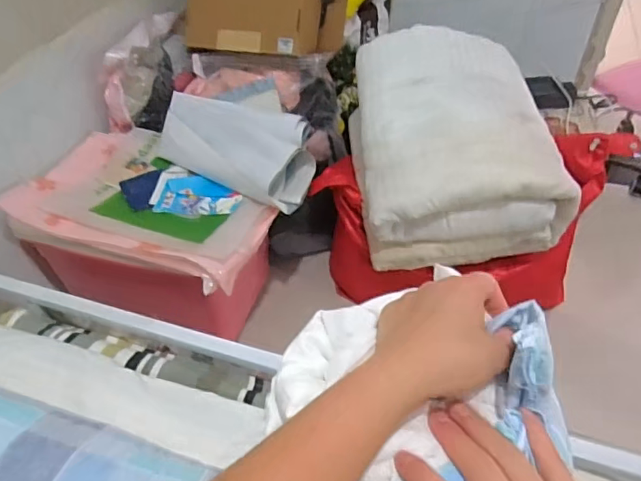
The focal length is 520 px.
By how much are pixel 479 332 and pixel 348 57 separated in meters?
1.233

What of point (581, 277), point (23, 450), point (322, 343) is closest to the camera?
point (322, 343)

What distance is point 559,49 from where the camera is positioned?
1.556 meters

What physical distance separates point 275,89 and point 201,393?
77.4 centimetres

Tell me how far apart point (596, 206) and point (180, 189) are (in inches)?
59.65

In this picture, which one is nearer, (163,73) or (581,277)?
(163,73)

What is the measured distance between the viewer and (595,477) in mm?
656

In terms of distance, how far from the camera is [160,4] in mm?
1497

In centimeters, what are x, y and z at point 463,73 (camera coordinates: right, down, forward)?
(28.9, -34.3, 111.0)

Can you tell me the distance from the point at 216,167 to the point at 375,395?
953mm

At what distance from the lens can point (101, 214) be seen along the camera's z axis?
1.127 m

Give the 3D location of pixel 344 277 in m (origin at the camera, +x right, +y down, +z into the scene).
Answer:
(0.062, 0.099, 1.407)

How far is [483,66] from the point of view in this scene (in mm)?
1167

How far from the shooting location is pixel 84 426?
0.552m

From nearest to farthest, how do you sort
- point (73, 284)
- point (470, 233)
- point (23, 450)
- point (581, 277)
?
1. point (23, 450)
2. point (470, 233)
3. point (73, 284)
4. point (581, 277)

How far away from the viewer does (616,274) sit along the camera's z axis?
6.163ft

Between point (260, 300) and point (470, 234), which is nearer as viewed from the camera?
point (470, 234)

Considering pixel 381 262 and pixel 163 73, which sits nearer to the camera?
pixel 381 262

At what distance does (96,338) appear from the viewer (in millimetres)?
830

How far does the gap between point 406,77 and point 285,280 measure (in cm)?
66.0

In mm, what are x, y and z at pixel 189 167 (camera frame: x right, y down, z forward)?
(-317, -177, 1238)

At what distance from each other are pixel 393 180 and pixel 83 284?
78.4cm

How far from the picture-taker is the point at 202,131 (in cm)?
120.7
